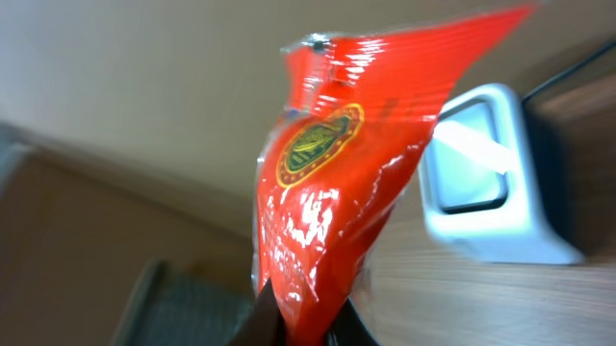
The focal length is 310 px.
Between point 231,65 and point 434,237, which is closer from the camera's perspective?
point 434,237

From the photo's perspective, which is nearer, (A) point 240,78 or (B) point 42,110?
(A) point 240,78

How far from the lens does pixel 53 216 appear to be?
773mm

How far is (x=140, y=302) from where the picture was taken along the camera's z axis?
51.8 cm

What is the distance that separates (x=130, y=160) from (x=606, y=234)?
799 mm

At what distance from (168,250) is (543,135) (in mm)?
874

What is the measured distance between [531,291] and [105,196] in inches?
36.18

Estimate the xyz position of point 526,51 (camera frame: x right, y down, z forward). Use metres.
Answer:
(0.217, -0.119, 0.303)

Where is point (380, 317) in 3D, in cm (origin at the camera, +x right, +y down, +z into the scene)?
(9.3, 17.9, 38.3)

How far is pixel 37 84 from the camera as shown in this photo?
572mm

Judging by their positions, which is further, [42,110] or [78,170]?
[78,170]

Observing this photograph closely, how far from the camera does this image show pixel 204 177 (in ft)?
2.380

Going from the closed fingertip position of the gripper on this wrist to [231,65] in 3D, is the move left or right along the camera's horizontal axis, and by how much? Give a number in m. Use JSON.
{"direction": "left", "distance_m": 0.111}

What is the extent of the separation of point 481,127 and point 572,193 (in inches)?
3.38

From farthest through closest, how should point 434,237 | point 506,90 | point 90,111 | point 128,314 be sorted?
point 90,111, point 128,314, point 434,237, point 506,90

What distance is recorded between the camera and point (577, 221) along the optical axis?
222 mm

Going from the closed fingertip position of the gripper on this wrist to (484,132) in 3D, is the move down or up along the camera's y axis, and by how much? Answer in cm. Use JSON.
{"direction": "up", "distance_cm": 6.4}

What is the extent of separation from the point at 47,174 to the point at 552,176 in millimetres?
1000

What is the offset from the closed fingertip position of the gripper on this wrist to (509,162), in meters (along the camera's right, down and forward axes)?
(0.136, -0.041, 0.111)

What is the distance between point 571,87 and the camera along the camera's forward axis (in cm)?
26.1

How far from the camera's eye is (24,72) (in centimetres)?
55.6

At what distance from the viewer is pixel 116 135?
657mm

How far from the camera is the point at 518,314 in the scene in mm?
238

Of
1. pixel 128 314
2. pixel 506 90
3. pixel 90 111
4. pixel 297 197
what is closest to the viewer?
pixel 297 197

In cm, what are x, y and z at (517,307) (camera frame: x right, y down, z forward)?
(16.5, 10.5, 24.0)

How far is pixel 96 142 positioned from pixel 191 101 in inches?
12.16

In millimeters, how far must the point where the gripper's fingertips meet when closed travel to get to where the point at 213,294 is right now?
590
